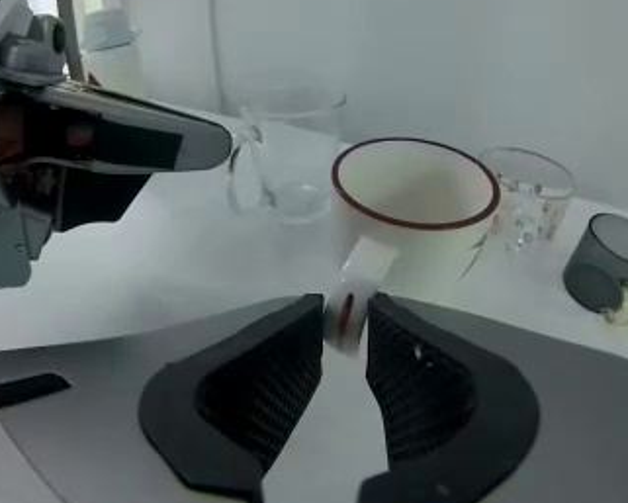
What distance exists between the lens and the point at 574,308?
17.3 centimetres

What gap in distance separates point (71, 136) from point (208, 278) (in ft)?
0.43

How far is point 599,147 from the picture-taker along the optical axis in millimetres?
318

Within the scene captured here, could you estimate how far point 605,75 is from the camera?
24.8 centimetres

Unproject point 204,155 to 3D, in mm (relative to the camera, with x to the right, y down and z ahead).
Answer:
(-61, -50, 152)

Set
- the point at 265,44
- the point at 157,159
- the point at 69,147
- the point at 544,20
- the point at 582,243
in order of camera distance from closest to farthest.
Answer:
the point at 69,147, the point at 157,159, the point at 582,243, the point at 544,20, the point at 265,44

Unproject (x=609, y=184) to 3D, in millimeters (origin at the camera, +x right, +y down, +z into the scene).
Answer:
(479, -69, 344)

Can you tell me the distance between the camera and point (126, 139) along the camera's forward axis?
0.12 metres

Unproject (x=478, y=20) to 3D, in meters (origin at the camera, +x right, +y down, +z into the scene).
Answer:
(0.226, -0.298, 0.277)

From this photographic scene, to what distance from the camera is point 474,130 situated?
0.39 m

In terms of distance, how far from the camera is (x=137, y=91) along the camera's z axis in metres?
0.35

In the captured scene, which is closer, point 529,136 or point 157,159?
point 157,159

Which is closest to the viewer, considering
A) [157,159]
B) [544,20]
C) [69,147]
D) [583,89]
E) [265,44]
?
[69,147]

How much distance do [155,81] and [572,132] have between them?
0.86 metres

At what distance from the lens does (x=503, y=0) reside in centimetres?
24.5

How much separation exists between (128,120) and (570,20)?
498 millimetres

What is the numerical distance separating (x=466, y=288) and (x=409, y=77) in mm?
338

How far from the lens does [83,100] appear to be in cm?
10.2

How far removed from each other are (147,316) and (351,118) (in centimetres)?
41.6

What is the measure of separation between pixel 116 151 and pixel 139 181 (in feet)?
0.15

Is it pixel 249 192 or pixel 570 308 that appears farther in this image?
pixel 249 192

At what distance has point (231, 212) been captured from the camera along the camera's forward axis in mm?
267

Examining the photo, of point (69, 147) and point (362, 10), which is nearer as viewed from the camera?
point (69, 147)
